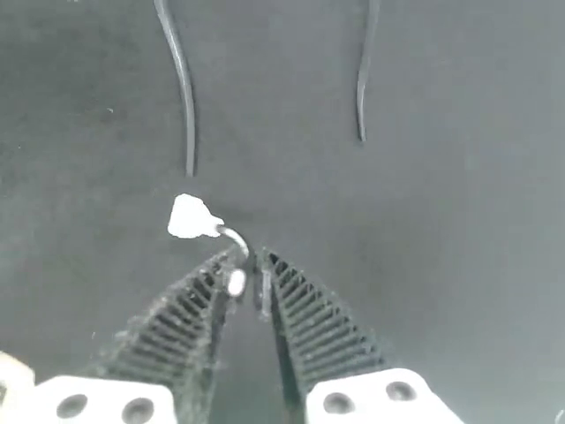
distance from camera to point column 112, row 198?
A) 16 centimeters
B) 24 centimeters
B) 24 centimeters
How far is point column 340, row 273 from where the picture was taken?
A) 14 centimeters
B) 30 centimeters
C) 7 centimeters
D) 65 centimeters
B) 30 centimeters
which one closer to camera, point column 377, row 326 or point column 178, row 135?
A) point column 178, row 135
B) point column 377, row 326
A) point column 178, row 135
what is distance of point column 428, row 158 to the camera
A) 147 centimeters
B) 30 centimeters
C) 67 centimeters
B) 30 centimeters
